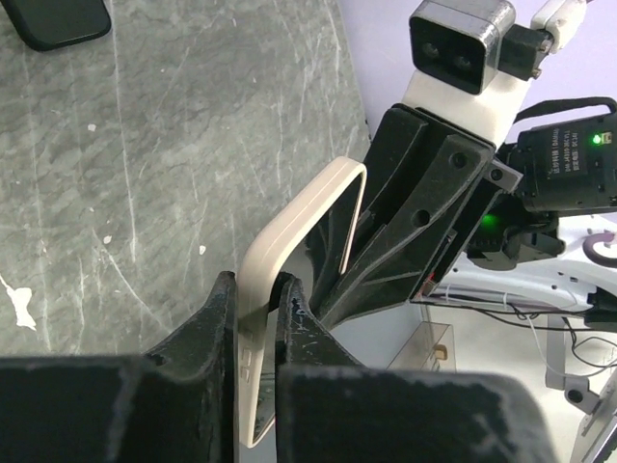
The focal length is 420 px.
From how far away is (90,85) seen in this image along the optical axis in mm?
336

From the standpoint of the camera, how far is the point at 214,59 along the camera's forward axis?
44.8 cm

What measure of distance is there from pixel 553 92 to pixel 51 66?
649 millimetres

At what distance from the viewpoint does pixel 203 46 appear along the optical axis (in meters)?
0.436

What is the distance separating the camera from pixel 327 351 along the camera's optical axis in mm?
82

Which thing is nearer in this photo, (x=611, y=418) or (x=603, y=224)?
(x=603, y=224)

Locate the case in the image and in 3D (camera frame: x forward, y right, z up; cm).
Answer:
(300, 227), at (13.1, -0.3, 0.1)

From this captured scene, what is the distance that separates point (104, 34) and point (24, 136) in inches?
4.47

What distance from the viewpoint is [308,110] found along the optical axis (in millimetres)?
596

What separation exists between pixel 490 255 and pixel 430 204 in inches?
6.15

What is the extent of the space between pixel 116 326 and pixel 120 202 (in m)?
0.110

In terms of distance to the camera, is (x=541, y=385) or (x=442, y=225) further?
(x=541, y=385)

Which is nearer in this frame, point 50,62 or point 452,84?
point 452,84

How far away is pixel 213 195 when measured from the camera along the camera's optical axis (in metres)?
0.448

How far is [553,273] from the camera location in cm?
47.0

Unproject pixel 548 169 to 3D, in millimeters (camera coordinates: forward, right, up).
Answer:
(261, 145, 38)

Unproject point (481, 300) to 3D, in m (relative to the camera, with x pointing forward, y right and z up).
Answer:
(0.743, 0.300, -0.120)

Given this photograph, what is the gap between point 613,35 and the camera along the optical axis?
22.38 inches
